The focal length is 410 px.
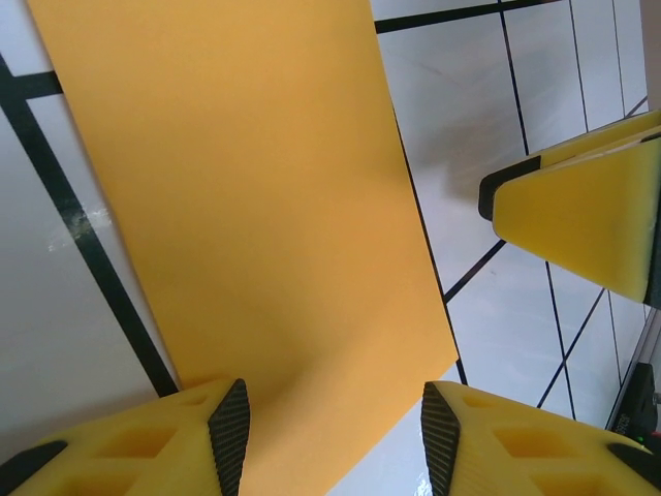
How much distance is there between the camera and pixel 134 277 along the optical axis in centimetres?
8.3

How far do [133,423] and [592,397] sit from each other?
1.039ft

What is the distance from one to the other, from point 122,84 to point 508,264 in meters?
0.18

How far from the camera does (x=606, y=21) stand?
0.30 metres

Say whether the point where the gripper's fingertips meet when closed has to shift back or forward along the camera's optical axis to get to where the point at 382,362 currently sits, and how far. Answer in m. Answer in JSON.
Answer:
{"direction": "forward", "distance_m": 0.041}

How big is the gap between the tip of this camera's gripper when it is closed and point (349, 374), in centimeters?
3.1

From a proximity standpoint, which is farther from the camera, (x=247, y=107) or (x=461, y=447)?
(x=247, y=107)

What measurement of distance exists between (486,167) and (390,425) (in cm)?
11.6

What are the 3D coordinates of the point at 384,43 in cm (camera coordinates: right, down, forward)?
(1.9, -6.8, 13.4)

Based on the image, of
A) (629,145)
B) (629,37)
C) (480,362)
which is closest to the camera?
(629,145)

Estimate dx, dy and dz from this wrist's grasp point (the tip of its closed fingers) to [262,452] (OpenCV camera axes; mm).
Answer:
(-18, 17, 10)

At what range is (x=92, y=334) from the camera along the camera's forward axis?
0.256 ft

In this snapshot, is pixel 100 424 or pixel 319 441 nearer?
pixel 100 424

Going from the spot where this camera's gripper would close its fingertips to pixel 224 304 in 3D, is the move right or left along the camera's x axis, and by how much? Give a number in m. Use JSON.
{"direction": "left", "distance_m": 0.026}

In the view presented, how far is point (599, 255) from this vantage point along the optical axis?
9.3cm

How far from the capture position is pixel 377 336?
133 mm

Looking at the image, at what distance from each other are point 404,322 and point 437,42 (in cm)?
10.6

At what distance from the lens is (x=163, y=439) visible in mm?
70

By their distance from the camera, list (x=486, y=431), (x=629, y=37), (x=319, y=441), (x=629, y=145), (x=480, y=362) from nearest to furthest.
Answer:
1. (x=486, y=431)
2. (x=629, y=145)
3. (x=319, y=441)
4. (x=480, y=362)
5. (x=629, y=37)

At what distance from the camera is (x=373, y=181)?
0.13 m

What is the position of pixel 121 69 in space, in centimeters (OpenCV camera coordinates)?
(-4.1, -3.6, 8.1)

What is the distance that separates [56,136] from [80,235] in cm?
1.8

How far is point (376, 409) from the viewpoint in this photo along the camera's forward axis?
0.13 m

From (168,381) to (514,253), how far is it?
0.17m

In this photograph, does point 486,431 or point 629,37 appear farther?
point 629,37

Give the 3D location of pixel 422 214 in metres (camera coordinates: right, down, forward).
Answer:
(0.034, -0.013, 0.149)

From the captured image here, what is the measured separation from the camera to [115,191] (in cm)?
8.0
